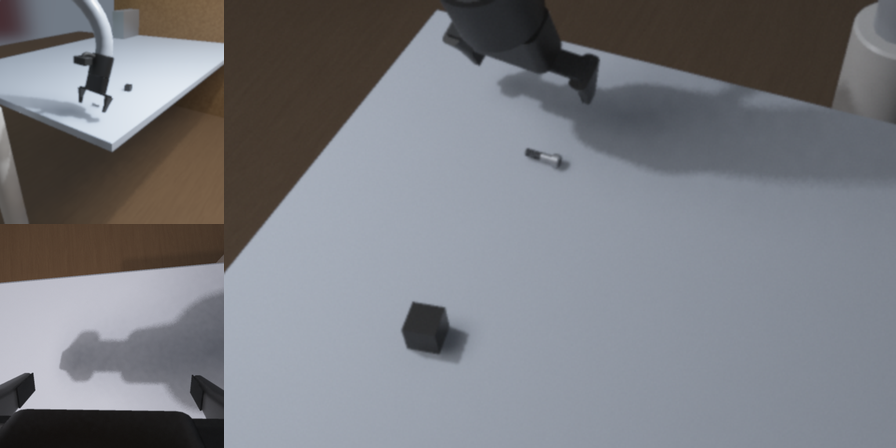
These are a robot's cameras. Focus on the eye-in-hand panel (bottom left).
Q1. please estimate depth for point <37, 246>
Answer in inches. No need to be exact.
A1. Somewhere near 33 inches.

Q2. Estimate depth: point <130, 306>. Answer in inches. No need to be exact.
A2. I'd say 7 inches.

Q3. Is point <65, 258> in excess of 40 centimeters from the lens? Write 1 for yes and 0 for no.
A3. 1

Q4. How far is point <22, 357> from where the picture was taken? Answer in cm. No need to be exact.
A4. It's about 18 centimeters away.

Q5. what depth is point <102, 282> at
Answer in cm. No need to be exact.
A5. It's roughly 18 centimeters from the lens.

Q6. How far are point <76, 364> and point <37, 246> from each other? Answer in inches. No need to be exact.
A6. Around 32 inches, point to point.

